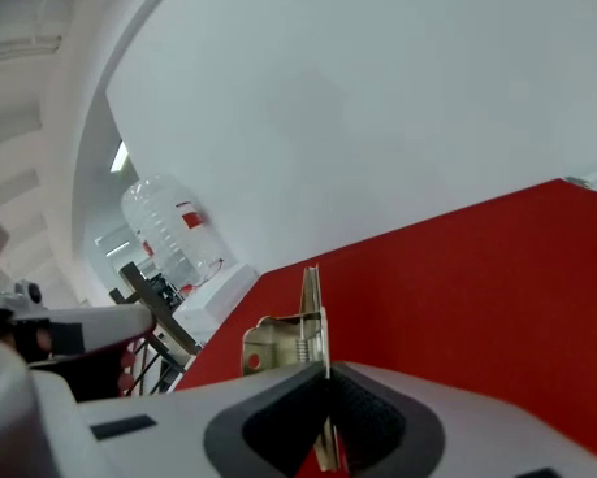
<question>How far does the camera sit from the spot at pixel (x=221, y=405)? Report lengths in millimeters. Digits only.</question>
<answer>49</answer>
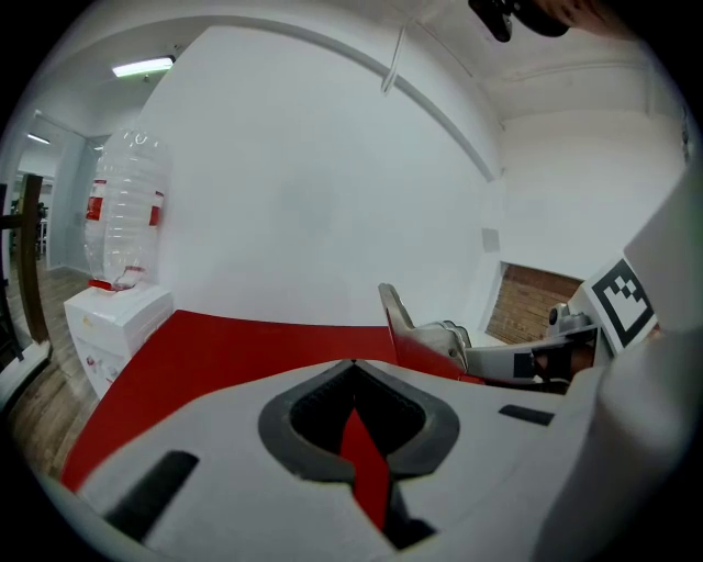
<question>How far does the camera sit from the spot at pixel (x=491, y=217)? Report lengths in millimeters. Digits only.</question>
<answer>1191</answer>
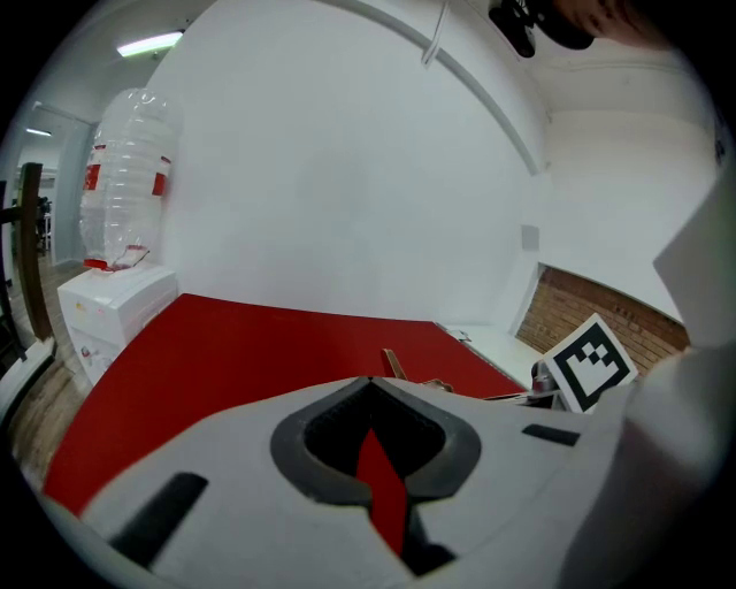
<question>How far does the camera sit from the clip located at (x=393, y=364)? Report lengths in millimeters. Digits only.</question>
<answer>222</answer>
